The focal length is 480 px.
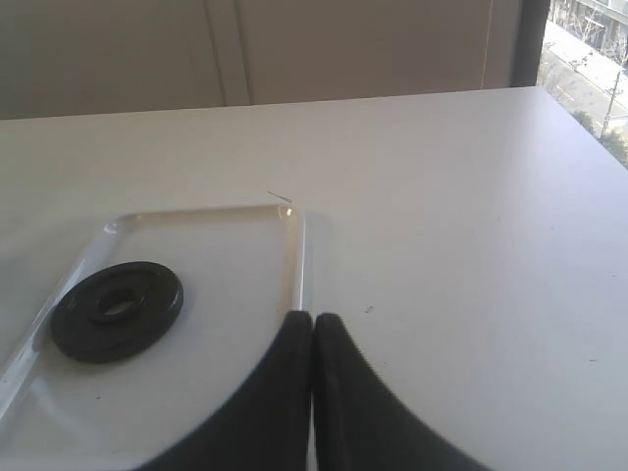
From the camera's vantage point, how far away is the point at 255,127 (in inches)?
24.93

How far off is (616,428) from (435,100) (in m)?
0.471

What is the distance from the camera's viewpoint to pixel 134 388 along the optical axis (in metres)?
0.310

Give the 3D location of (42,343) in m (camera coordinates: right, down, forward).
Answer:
(-0.194, 0.093, 0.350)

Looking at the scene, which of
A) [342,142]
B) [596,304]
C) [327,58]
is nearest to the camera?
[596,304]

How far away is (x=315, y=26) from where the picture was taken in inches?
31.55

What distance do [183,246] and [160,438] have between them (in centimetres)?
18.3

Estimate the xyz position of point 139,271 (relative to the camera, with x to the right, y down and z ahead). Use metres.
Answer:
(-0.139, 0.046, 0.390)

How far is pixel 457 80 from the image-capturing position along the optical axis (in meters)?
0.858

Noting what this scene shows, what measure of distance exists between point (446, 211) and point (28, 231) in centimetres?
40.0

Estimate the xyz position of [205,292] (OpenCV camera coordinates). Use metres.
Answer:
(-0.084, 0.062, 0.376)

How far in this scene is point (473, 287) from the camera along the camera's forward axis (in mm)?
352

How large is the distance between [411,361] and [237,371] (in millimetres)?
110

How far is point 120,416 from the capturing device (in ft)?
0.964

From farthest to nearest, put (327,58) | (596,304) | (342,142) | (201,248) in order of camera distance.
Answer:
1. (327,58)
2. (342,142)
3. (201,248)
4. (596,304)

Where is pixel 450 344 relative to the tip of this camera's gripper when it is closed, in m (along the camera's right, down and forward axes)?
(0.089, 0.052, 0.192)

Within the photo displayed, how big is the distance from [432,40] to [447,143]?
34.7cm

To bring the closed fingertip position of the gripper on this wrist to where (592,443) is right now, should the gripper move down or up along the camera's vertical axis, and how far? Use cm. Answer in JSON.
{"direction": "down", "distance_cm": 8.6}

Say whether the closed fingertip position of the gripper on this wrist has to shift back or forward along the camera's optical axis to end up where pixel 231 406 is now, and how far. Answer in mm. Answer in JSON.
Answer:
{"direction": "back", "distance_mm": 45}

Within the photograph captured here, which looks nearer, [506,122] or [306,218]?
[306,218]

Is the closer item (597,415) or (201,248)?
(597,415)

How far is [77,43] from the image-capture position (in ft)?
2.747

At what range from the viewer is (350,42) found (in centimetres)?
81.3

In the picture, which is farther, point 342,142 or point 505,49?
point 505,49

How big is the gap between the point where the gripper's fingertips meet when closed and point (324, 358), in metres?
0.029

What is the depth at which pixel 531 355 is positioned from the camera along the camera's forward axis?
0.299 metres

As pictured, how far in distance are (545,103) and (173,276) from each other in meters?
0.491
